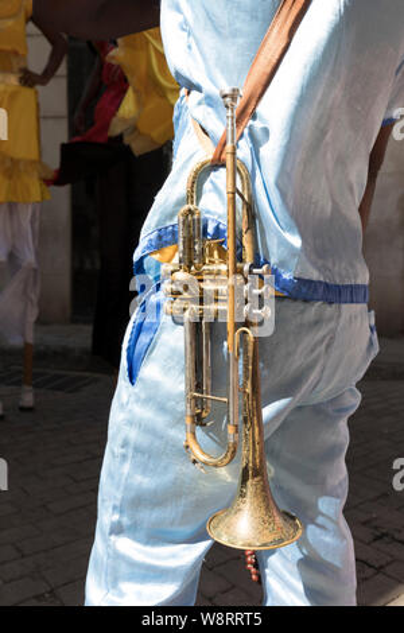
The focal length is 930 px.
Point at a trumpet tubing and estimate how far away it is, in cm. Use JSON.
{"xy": [199, 311], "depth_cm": 115.4}
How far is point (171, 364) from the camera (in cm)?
119.8
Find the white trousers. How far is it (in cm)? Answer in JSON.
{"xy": [186, 496], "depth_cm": 121.3}
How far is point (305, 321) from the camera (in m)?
1.20
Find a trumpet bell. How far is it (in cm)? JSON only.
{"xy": [255, 520], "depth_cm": 114.4}
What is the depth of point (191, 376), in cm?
115.6
